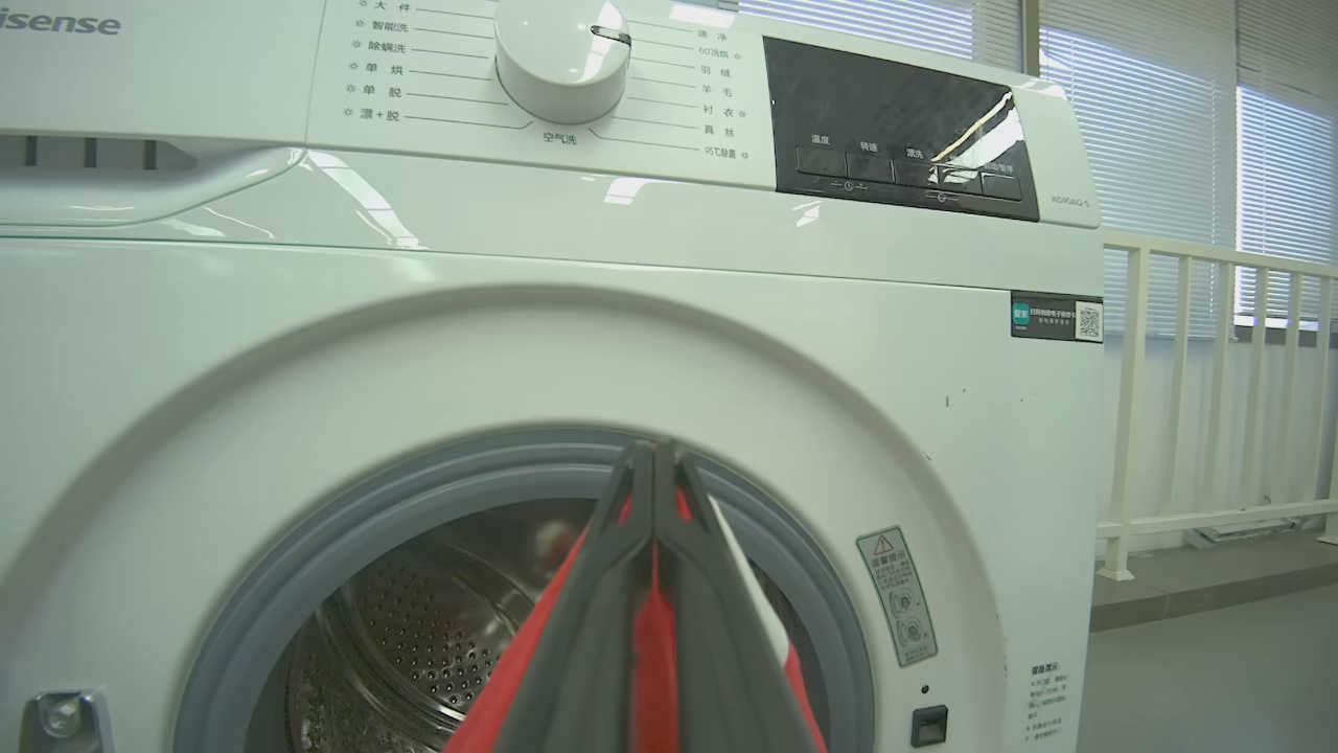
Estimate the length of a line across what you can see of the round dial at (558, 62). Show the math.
Real size ≈ 5.2 cm
Endpoints: (496, 62), (629, 62)
Size in pixels = 629 - 496 = 133 px
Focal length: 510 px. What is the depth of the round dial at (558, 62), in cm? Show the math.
Distance from the camera = focal length × real size / size in pixels = 510 × 5.2 / 133 = 19.9 cm
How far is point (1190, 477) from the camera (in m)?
1.145
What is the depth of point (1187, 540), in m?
1.177
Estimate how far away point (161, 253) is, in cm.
17.0
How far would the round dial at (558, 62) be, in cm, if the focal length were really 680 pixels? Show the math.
Distance from the camera = focal length × real size / size in pixels = 680 × 5.2 / 133 = 26.6 cm
